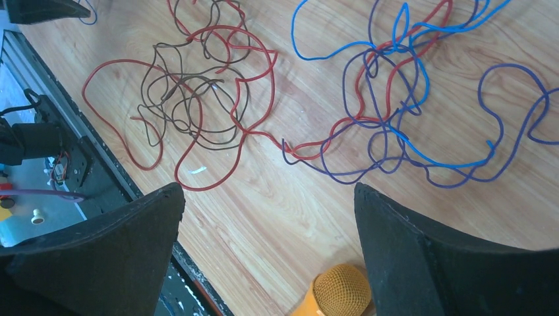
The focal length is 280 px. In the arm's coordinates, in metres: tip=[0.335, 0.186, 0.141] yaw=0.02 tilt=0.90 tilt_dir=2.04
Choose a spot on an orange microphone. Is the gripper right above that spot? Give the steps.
Orange microphone: pixel (339, 289)
Spot straight below the gripper: (339, 163)
Gap right in the picture ≈ 0.013 m
Gap up in the picture ≈ -0.100 m
Picture right, in the arm's axes = (cos(yaw), sin(yaw)) = (cos(0.02), sin(0.02)) = (1.000, 0.020)
Picture up, in the arm's axes = (-sin(yaw), cos(yaw)) = (-0.020, 1.000)
Move = gap right · picture right + gap up · picture up = 0.013 · (1.000, 0.020) + (-0.100) · (-0.020, 1.000) = (0.015, -0.100) m
New position = tip + move = (0.335, 0.186) + (0.015, -0.100) = (0.350, 0.086) m
Length of the move = √(0.015² + (-0.100)²) = 0.101 m
Lined up (within 0.02 m)? 0.101 ≥ 0.02, so no
